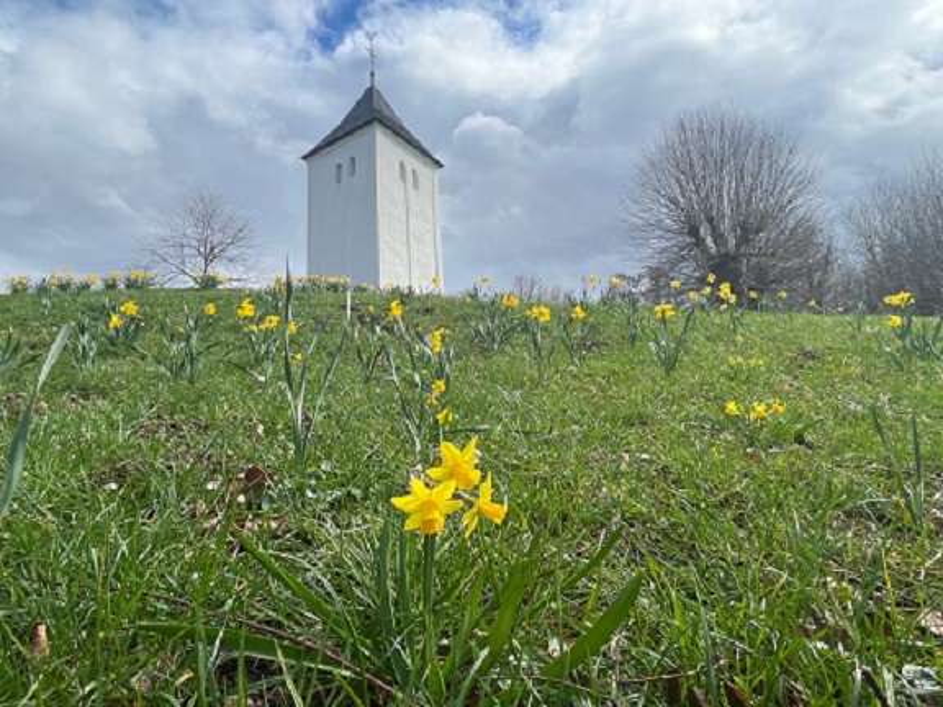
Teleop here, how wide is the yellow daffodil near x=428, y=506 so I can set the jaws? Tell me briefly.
Something like 48 millimetres.
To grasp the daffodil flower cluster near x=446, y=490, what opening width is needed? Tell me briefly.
My estimate is 75 millimetres.
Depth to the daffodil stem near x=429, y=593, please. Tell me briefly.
550 millimetres from the camera.
